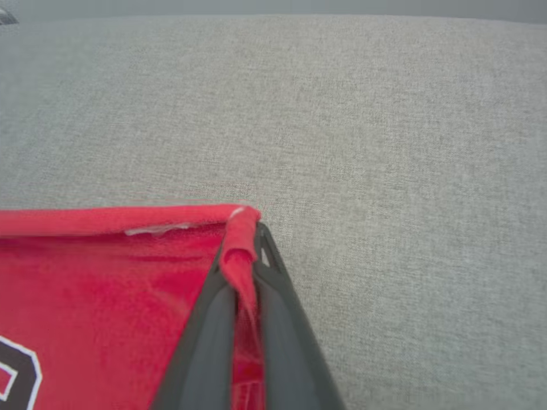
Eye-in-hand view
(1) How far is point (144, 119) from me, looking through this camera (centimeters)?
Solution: Point (144, 119) sits about 20.5 centimeters away.
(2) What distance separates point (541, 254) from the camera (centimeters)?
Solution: Estimated at 16.2 centimeters.
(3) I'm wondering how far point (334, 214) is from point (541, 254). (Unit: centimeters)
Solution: Somewhere around 11.0 centimeters.
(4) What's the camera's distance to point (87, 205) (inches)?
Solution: Around 7.0 inches.
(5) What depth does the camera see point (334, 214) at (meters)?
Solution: Approximately 0.172 meters.
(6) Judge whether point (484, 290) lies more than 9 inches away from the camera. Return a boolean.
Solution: false
